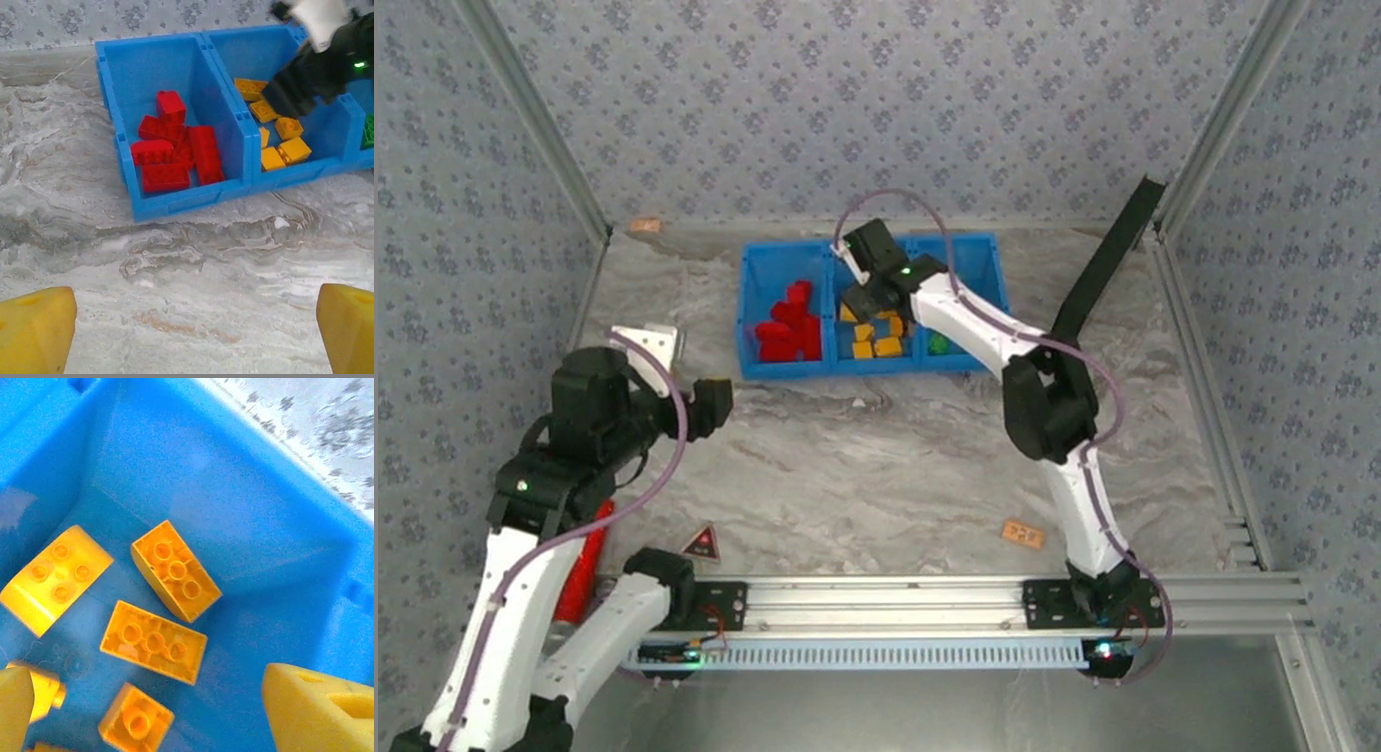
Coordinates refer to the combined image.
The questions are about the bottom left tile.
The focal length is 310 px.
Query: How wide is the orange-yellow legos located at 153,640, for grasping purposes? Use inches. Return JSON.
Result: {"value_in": 1.3}
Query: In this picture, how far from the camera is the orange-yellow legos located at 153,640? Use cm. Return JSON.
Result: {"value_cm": 19.5}
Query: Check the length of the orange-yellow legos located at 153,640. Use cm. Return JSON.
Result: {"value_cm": 6.4}
